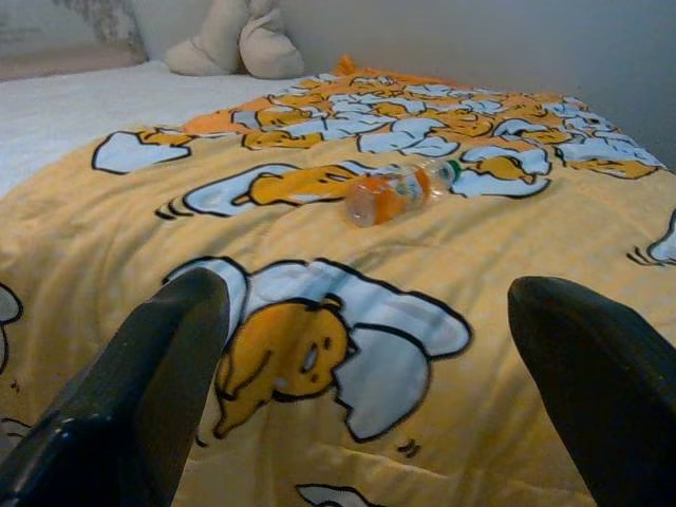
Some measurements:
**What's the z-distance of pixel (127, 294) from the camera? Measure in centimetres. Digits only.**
42.9

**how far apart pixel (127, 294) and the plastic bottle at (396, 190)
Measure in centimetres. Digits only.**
29.8

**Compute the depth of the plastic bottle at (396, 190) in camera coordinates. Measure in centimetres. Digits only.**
46.9

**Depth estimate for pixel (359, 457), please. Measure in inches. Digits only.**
15.1

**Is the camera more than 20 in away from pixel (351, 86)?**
Yes

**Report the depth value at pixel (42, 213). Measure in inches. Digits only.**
19.2

